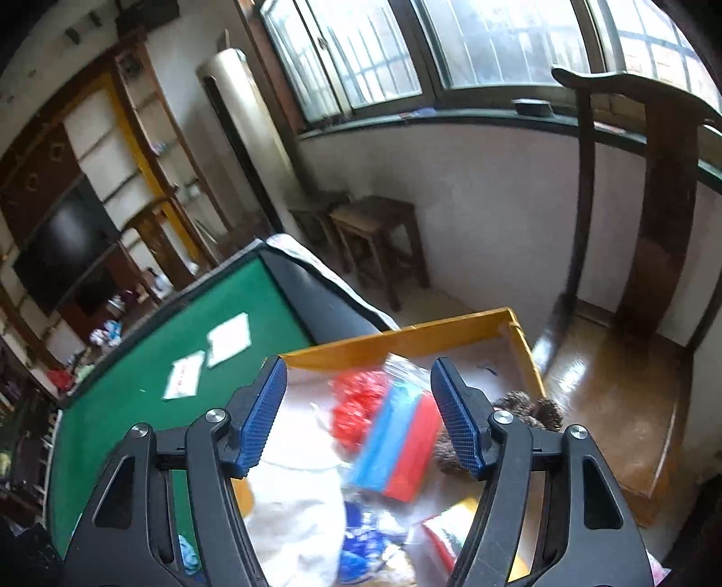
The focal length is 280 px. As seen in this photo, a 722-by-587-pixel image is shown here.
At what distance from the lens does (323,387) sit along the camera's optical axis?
0.267 meters

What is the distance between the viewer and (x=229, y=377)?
34.3 cm

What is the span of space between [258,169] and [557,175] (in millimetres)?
1833

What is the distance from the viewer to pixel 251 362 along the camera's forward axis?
350 mm

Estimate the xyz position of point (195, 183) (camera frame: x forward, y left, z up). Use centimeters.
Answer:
(186.8, 131.1, 91.8)

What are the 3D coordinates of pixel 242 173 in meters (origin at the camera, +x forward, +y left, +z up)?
(2.027, 0.943, 1.014)

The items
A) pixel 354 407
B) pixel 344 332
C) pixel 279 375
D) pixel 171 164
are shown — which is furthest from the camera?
pixel 171 164

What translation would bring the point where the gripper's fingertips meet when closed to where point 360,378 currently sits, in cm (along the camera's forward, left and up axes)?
(9.0, -0.2, -3.0)

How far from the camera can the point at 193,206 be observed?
6.436ft

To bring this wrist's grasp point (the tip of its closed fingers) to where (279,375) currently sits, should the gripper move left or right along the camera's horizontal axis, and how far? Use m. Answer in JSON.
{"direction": "left", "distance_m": 0.032}

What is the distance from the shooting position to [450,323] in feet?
0.703

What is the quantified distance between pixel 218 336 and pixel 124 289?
2.440 metres

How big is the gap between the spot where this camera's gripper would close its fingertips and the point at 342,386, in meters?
0.102

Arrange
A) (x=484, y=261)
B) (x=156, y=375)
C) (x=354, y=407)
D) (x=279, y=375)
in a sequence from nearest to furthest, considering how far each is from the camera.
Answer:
(x=279, y=375) < (x=354, y=407) < (x=156, y=375) < (x=484, y=261)

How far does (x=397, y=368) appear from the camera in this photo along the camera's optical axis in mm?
207

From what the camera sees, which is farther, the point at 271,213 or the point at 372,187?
the point at 271,213

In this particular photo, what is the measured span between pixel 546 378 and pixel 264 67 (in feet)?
7.654

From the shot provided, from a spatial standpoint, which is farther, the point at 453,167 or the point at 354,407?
the point at 453,167

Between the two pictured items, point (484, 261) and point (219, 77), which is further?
point (219, 77)

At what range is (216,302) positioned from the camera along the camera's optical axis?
0.516m

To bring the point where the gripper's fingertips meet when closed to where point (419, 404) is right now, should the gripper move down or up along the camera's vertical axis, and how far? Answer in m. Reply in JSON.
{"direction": "down", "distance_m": 0.038}

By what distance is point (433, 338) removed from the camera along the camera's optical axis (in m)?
0.226

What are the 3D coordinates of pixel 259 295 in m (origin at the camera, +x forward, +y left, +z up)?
(0.471, 0.170, 0.001)

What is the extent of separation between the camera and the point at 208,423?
68mm

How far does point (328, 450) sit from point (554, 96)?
2.890ft

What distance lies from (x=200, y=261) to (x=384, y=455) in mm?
2208

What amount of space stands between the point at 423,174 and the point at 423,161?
6.5 centimetres
